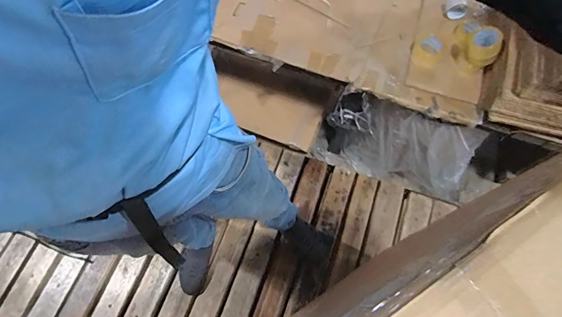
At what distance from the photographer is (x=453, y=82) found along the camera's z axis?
1.34 metres

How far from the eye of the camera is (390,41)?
1431 millimetres

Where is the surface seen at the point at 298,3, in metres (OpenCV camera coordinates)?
(0.073, -0.634, 1.498)

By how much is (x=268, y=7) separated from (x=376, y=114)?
2.068ft

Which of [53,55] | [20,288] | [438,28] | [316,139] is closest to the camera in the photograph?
[53,55]

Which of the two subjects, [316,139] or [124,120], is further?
[316,139]

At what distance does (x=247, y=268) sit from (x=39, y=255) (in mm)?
716

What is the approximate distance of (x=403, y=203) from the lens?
54.39 inches

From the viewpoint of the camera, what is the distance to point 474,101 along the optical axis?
131.6cm

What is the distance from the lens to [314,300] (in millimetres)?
1257

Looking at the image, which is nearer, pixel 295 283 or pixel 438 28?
pixel 295 283

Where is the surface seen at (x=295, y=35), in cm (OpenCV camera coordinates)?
(5.7, -48.6, 145.1)

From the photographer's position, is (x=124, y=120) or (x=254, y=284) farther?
(x=254, y=284)

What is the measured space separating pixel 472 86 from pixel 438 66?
5.45 inches

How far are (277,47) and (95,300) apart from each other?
3.637 ft

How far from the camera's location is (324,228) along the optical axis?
4.379 feet

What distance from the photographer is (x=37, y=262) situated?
4.110ft

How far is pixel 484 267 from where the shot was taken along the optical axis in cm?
27.1

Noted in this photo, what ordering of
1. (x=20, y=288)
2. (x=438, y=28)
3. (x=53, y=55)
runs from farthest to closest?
1. (x=438, y=28)
2. (x=20, y=288)
3. (x=53, y=55)

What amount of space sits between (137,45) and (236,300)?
45.38 inches

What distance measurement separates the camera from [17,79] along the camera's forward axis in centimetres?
20.4

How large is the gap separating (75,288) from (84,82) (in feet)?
4.02

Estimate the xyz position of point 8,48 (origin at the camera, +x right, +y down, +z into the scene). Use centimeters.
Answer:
(-13.6, -5.5, 18.3)
